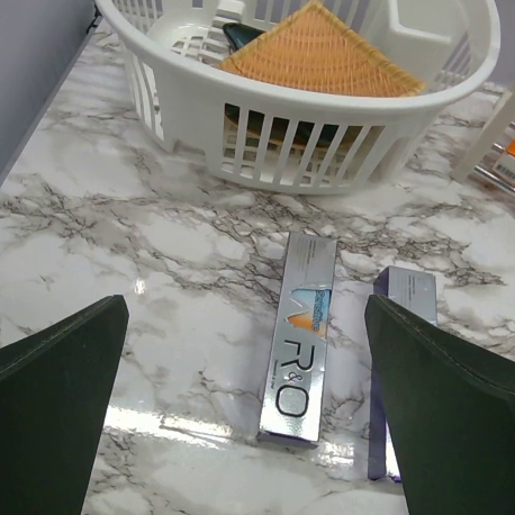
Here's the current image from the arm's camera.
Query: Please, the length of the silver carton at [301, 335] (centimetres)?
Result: approximately 18.3 centimeters
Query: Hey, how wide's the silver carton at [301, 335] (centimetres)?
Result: approximately 4.6 centimeters
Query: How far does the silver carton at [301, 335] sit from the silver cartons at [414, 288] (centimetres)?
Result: approximately 12.2 centimeters
